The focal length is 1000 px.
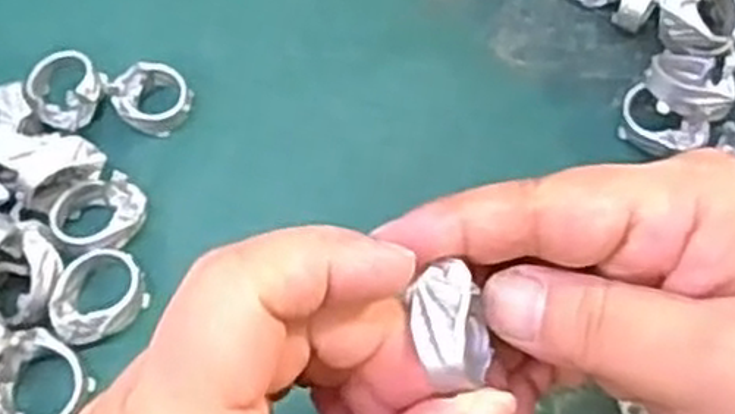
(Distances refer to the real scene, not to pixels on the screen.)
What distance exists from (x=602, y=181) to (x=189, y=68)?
0.187 meters

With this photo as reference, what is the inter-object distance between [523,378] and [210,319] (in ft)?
0.313

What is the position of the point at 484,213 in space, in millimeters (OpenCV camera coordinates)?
(26, 1, 222)

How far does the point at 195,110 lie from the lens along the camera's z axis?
35.2cm

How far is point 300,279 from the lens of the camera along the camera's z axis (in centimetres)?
19.3

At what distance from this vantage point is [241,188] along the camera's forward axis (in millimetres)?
338

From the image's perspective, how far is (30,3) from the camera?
38.1 cm

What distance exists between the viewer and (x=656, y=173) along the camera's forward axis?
0.710 ft

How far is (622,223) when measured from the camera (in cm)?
21.5

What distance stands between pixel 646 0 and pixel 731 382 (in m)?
0.163

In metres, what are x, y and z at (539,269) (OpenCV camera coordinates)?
(0.039, 0.014, 0.229)

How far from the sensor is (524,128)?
336mm

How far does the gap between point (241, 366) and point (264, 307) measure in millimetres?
11

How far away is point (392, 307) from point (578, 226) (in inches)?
1.73

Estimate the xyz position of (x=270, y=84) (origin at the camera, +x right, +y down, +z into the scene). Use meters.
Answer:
(-0.034, -0.044, 0.355)

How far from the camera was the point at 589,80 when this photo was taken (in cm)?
34.2

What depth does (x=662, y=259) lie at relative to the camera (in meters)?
0.216

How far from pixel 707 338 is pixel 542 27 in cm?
17.4
